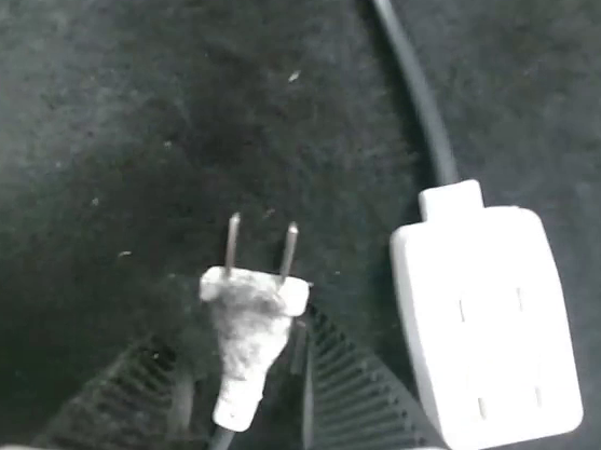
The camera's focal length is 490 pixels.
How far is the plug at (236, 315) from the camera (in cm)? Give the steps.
Physical span ≈ 2.3 cm
Opposite edges: (199, 297), (287, 339)
Apparent span = √((287 - 199)² + (339 - 297)²) = 98 px
Distance from the camera = focal length · physical span / apparent span = 490 · 2.3 / 98 = 11.5 cm
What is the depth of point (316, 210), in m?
0.116
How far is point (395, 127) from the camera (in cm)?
11.1
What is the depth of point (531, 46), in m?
0.106
